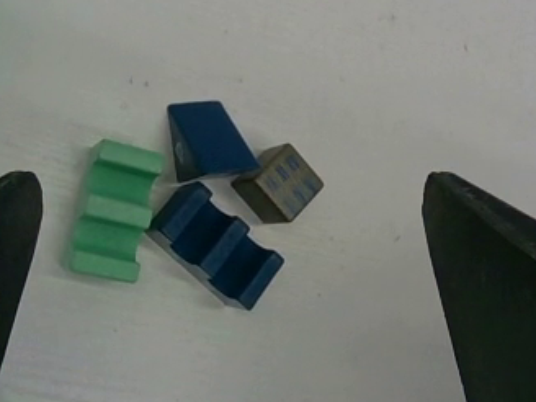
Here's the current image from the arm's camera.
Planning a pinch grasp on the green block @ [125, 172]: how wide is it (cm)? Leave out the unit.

2.9

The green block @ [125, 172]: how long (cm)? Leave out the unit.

5.9

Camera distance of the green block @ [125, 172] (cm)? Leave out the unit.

29.6

